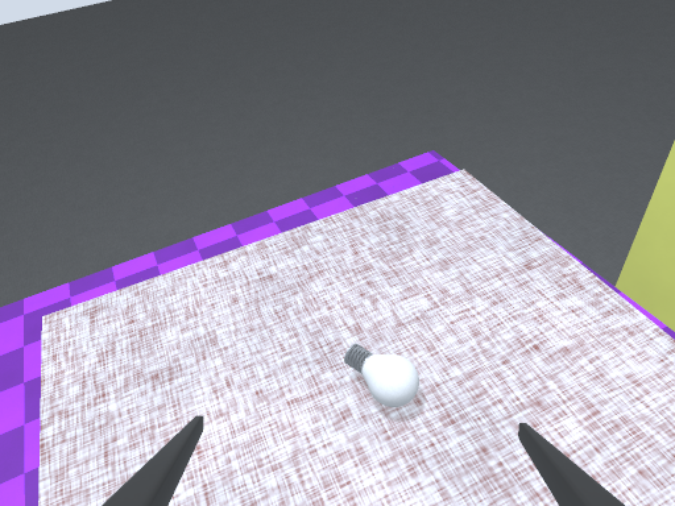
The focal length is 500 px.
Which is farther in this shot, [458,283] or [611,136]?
[611,136]

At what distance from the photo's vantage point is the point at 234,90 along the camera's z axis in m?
2.427

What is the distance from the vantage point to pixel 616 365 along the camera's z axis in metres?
0.250

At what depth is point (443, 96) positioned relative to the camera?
7.102ft

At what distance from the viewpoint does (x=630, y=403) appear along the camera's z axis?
0.234 metres

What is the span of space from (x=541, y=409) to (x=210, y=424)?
161mm

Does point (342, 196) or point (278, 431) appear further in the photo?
point (342, 196)

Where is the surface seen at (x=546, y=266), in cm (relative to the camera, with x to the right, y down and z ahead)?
(12.8, 0.8, 30.4)

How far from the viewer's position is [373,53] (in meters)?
2.602

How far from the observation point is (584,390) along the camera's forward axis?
241 mm

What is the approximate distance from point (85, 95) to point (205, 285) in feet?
8.773

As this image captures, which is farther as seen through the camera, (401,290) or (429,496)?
(401,290)

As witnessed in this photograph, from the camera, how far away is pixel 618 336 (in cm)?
26.2

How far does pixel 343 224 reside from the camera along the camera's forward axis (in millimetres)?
353

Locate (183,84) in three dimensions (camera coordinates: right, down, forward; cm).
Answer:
(-78.2, -85.6, 253.4)

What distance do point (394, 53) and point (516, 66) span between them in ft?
2.022

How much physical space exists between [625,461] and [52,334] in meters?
0.313
